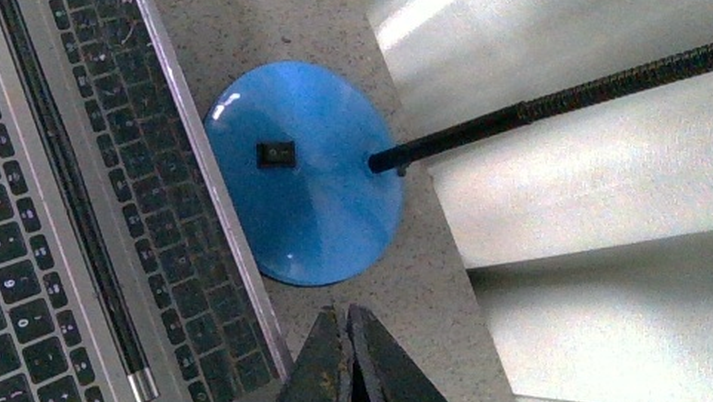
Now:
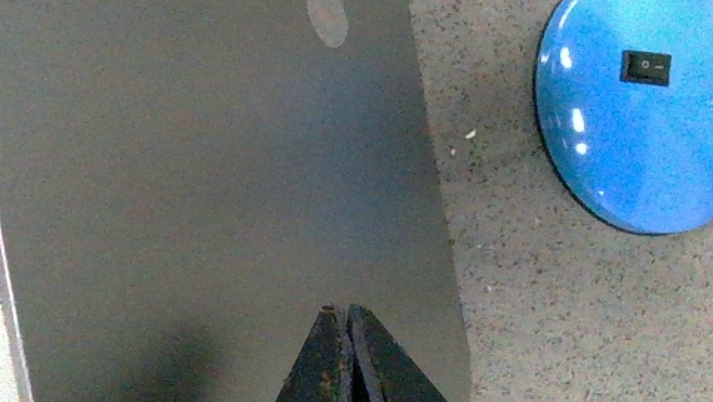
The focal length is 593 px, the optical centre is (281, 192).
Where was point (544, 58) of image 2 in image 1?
hidden
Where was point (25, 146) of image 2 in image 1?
moved
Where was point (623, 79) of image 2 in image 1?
[259, 167]
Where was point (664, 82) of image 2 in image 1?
[293, 163]
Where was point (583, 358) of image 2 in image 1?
out of view
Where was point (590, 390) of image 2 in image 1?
out of view
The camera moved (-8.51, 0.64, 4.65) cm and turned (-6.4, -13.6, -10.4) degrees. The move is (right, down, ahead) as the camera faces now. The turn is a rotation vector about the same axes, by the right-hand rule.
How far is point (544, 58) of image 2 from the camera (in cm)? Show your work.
Same point in image 1: hidden, so can't triangulate
Depth by eye: about 28.1 cm
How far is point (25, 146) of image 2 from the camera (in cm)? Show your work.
Same point in image 1: it moved, so can't triangulate
Depth by eye: about 8.8 cm
